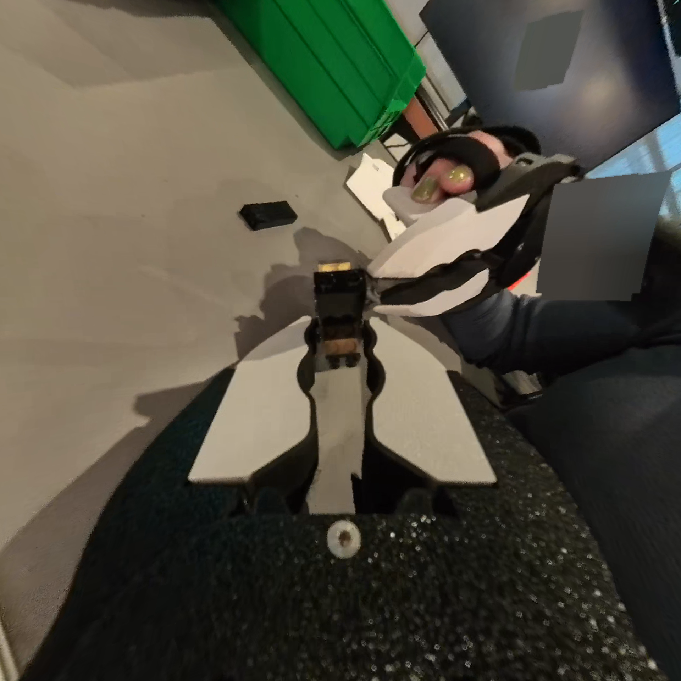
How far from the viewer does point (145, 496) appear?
5.9cm

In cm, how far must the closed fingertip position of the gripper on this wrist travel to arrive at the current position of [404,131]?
62.4

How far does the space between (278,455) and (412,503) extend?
0.103 feet

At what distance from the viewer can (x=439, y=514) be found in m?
0.065

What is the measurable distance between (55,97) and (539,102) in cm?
293.3

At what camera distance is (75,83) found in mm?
152

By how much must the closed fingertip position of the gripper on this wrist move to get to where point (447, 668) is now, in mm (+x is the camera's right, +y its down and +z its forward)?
(14, 52, -107)

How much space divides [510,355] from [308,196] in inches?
13.20

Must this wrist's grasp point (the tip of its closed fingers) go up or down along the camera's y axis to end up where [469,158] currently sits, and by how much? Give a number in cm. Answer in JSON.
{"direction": "up", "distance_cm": 8.3}

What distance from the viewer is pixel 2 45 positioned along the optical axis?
13.4cm

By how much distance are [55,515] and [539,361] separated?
0.454m

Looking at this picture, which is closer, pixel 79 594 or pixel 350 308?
pixel 79 594

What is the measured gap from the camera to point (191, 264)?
0.503 feet

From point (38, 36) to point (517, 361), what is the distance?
1.678 ft

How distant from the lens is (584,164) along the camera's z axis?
226.5cm

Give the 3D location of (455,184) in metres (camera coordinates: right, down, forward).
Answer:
(0.057, -0.077, 0.141)

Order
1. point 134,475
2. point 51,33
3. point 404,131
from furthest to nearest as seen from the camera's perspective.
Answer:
point 404,131, point 51,33, point 134,475

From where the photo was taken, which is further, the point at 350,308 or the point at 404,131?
the point at 404,131

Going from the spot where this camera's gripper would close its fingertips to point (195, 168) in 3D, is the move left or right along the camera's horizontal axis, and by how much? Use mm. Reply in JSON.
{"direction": "left", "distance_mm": 95}

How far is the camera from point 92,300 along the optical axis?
11.4cm

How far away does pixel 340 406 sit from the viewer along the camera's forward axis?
18.3cm

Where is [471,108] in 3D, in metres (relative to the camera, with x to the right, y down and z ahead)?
(1.001, -1.769, 2.177)

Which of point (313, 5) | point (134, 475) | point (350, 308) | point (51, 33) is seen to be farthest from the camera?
point (313, 5)

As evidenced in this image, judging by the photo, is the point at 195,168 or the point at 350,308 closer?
the point at 350,308

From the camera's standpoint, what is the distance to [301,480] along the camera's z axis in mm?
76

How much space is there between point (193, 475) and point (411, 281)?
0.138 meters

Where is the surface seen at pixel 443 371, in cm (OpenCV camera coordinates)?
(3.4, 1.0, 9.4)
